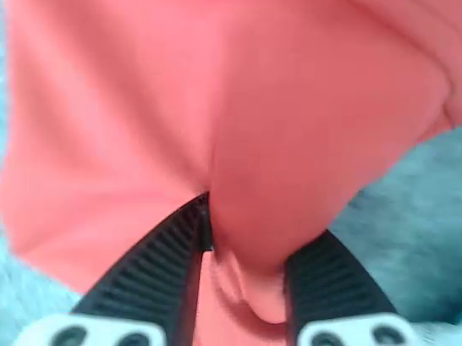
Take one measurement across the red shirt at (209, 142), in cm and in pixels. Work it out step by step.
Actual size: about 14.8 cm
Edge pixels: (9, 142), (420, 142)
Size in the image = 420 - 9 = 411 px
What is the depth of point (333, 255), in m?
0.100
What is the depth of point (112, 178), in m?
0.145
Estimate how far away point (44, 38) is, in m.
0.118
